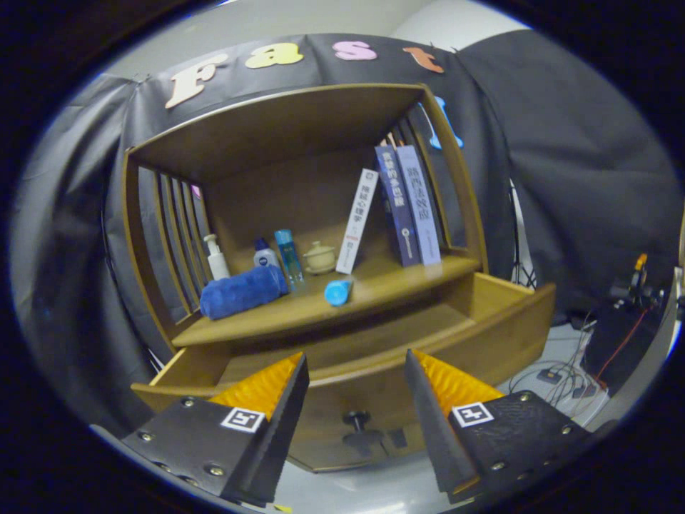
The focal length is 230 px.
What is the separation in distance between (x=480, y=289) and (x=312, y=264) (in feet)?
1.255

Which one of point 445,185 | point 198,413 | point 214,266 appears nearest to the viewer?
point 198,413

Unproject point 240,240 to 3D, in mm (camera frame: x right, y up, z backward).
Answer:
(-287, 54, -615)

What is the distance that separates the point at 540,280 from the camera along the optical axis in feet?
3.104

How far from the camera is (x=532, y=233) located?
2.963ft

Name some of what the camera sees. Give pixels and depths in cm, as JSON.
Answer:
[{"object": "rolled blue towel", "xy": [242, 292], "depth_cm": 38.7}, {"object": "countertop", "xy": [393, 282], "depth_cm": 37.0}, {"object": "small lidded cup", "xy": [320, 257], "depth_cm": 55.5}, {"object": "white pump bottle", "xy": [217, 259], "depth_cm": 52.5}]

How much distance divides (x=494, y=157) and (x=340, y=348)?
42.35 inches

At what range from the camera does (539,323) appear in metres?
0.210

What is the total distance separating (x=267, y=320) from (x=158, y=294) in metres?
0.194

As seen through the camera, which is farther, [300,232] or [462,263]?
[300,232]

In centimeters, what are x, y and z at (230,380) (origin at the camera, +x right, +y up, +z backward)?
(-20.7, -25.0, -32.8)

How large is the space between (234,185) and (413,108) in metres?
0.518

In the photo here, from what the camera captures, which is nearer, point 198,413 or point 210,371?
point 198,413

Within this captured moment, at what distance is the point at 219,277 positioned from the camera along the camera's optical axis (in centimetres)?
52.4

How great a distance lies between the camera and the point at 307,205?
0.634 metres

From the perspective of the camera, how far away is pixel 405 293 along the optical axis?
0.325 m

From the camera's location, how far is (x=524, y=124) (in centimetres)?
67.7

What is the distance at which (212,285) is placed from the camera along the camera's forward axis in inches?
16.13
